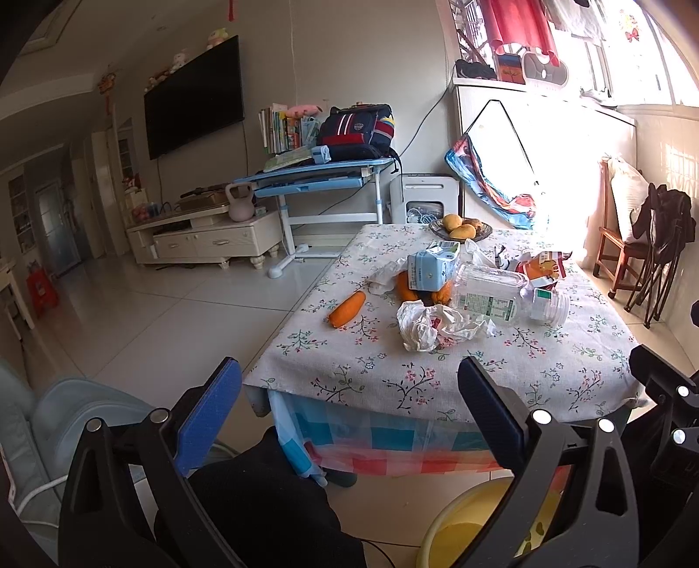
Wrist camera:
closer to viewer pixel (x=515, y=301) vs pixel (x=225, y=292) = pixel (x=515, y=301)
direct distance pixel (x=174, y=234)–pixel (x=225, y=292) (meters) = 0.79
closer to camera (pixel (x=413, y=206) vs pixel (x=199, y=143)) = pixel (x=413, y=206)
